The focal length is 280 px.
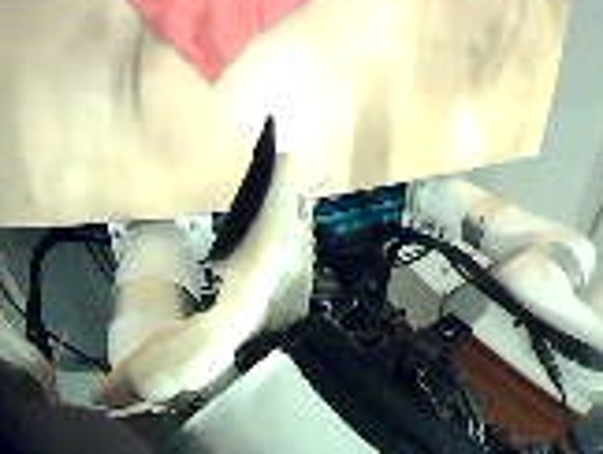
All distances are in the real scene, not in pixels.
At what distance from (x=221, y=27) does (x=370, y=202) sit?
1.156 ft

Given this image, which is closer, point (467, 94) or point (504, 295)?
point (504, 295)

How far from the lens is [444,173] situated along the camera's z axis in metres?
0.44

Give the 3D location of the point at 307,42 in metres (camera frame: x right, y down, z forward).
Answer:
(-0.006, -0.188, 0.261)

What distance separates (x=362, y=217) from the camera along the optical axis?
488 mm

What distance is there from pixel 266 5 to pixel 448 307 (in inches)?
49.32

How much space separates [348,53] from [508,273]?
0.33 metres

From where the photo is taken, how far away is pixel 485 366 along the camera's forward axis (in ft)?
4.11

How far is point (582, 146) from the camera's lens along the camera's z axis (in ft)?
2.22

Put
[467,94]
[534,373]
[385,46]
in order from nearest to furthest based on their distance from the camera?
[385,46] < [467,94] < [534,373]

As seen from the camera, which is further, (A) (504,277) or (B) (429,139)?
(B) (429,139)

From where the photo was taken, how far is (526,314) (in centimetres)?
25.4

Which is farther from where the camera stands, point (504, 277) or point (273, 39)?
point (504, 277)

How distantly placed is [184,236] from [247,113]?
16.7 centimetres

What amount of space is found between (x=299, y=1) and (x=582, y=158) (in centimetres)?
115.7

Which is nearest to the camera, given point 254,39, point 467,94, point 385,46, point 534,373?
point 254,39

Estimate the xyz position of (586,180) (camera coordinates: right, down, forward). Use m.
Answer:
(1.059, -0.090, 0.710)

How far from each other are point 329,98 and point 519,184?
3.815 feet

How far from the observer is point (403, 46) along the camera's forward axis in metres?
0.29

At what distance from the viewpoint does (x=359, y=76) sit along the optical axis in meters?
0.30

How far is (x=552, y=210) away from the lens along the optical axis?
89.3 centimetres

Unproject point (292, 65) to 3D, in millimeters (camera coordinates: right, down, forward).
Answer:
(-20, -164, 272)

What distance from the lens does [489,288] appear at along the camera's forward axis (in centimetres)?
29.2
